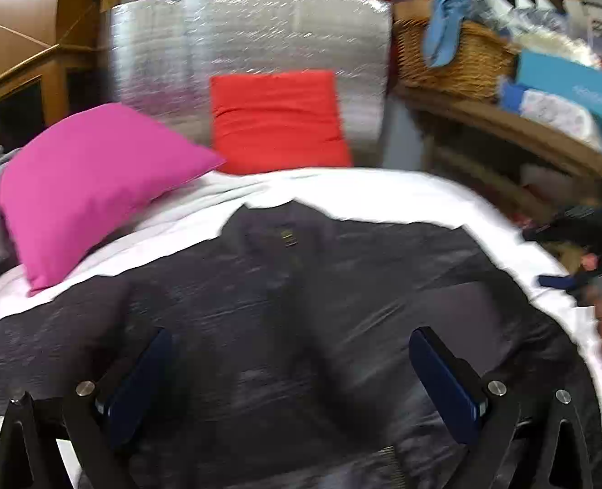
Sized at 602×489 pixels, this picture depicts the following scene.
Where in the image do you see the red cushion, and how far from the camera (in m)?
(280, 118), 0.735 m

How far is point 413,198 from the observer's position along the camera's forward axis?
1.848ft

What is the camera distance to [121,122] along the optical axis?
1.346 feet

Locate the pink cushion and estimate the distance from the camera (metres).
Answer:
(93, 182), 0.333 metres

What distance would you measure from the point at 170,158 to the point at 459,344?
1.526 feet

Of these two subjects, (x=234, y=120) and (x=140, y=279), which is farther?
(x=234, y=120)

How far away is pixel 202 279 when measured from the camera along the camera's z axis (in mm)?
295

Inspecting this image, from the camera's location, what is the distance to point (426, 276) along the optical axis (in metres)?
0.286

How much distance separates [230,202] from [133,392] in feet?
1.506

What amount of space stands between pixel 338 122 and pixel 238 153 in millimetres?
332

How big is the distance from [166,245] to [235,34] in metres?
0.742

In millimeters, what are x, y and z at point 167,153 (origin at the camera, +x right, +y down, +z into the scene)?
(-222, -153, 410)

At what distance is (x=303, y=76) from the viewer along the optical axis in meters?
0.780

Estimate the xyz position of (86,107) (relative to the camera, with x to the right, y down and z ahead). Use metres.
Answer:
(-0.706, -0.464, 0.638)

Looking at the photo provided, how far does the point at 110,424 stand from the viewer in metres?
0.051

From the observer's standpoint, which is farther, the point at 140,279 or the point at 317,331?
the point at 140,279

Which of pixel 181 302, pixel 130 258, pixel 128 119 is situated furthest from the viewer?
pixel 128 119

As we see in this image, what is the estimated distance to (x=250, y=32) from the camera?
698 mm

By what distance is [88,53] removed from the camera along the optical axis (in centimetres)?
54.9

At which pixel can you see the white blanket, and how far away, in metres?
[380,191], 0.581 metres

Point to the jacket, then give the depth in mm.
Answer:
(289, 323), 243 mm
